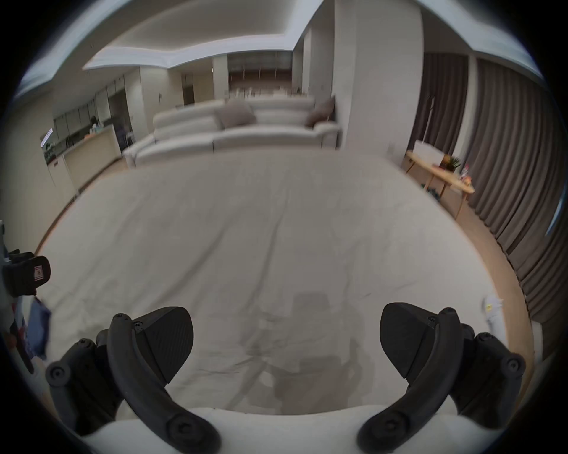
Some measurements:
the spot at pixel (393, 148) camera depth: 1.465 metres
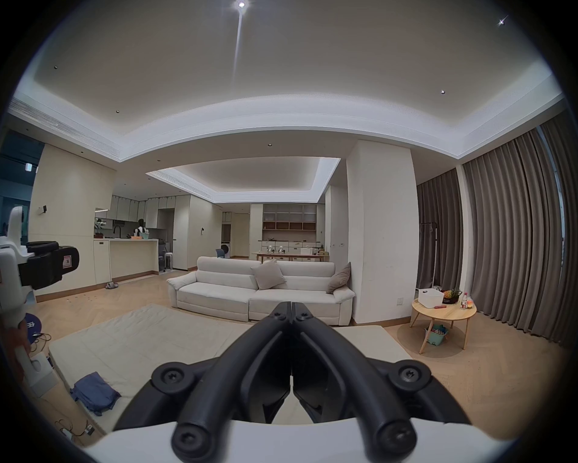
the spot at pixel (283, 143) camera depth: 2.097 metres
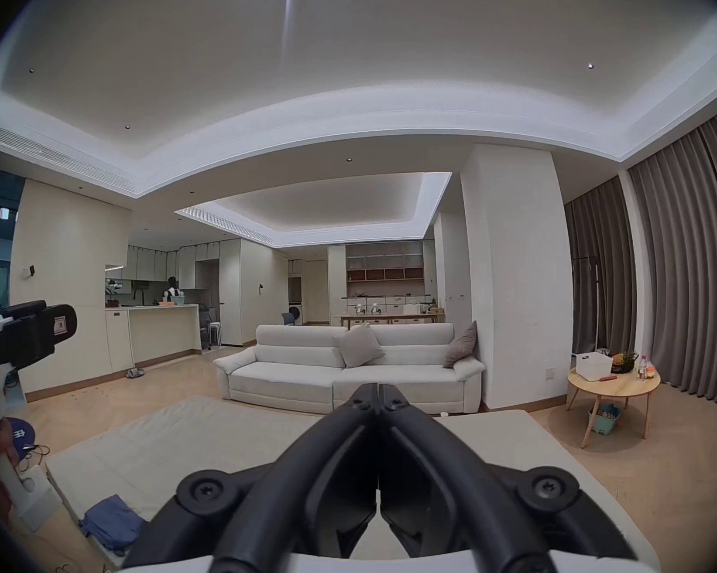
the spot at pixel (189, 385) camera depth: 2.578 metres
